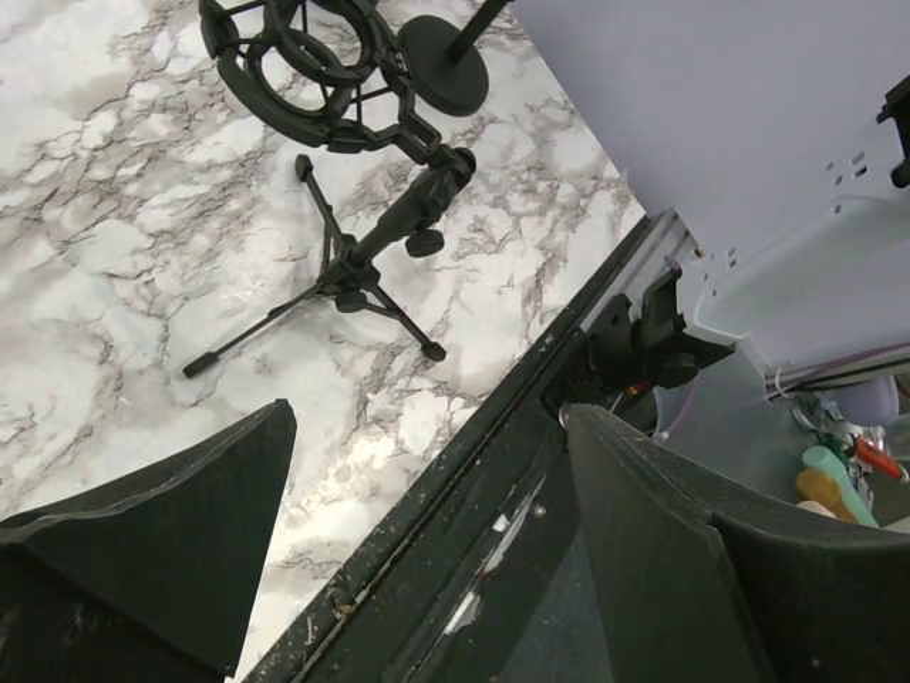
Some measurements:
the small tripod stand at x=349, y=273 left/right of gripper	left
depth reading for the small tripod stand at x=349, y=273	372 mm
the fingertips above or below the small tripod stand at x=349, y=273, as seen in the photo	below
